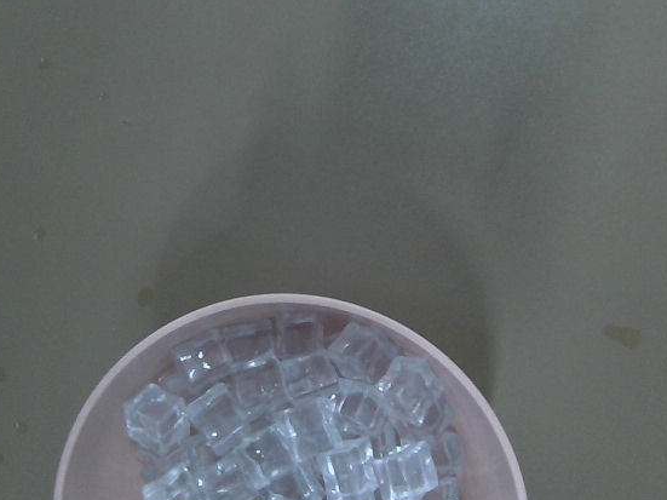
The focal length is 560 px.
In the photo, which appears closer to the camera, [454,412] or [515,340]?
[454,412]

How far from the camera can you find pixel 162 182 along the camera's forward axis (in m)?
0.331

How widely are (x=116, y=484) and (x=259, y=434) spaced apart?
76 mm

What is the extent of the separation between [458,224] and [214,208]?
0.465 ft

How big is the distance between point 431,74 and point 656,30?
12.7 cm

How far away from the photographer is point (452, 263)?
1.058 feet

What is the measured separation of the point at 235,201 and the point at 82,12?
0.144 metres

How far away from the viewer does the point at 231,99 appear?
32.8cm

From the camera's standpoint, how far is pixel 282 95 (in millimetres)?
326

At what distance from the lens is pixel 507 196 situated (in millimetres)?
320

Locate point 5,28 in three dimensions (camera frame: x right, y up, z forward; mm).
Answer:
(-196, 132, 335)

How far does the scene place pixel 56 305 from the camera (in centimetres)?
33.5

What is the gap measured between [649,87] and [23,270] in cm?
37.9

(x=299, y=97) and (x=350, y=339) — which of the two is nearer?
(x=350, y=339)

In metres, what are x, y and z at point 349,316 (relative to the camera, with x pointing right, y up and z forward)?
(0.008, -0.032, 0.270)

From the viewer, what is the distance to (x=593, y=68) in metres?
0.316

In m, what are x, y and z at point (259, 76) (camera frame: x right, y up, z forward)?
(-0.043, 0.101, 0.327)

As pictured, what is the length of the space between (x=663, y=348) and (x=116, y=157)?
335 millimetres

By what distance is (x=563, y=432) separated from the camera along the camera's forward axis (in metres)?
0.321

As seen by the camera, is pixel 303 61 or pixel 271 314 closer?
pixel 271 314

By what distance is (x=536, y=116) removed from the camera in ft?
1.045
